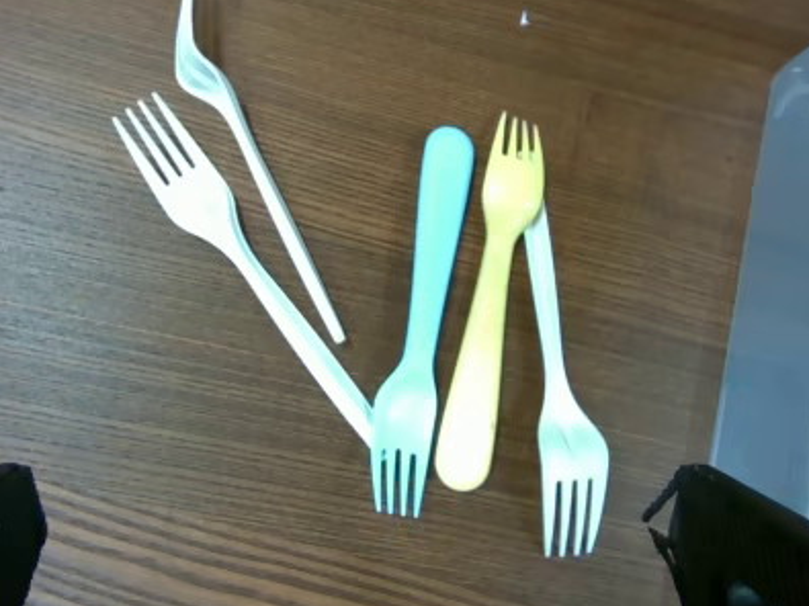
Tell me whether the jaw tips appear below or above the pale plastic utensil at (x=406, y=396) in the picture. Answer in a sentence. In the picture, the jaw tips are below the pale plastic utensil at (x=406, y=396).
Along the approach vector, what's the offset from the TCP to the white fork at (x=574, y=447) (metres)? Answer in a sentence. Projected onto the approach axis, the distance from the fingertips to the white fork at (x=574, y=447) comes to 0.132 m.
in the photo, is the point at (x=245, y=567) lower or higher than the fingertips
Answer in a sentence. The point at (x=245, y=567) is lower in the photo.
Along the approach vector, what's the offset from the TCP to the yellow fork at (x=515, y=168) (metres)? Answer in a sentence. Projected onto the approach axis, the distance from the fingertips to the yellow fork at (x=515, y=168) comes to 0.200 m.
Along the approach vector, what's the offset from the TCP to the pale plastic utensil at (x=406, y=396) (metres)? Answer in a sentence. Projected onto the approach axis, the distance from the fingertips to the pale plastic utensil at (x=406, y=396) comes to 0.140 m.
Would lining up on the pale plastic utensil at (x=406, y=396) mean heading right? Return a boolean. true
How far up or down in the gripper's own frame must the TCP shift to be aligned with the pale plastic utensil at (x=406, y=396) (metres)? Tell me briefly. The gripper should go 0.089 m down.
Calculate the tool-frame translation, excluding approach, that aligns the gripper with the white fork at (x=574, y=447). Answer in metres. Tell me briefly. Move 0.085 m right and 0.108 m down.
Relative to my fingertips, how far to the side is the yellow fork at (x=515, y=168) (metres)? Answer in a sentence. Relative to the jaws, the side-to-side position of the yellow fork at (x=515, y=168) is 0.066 m right.
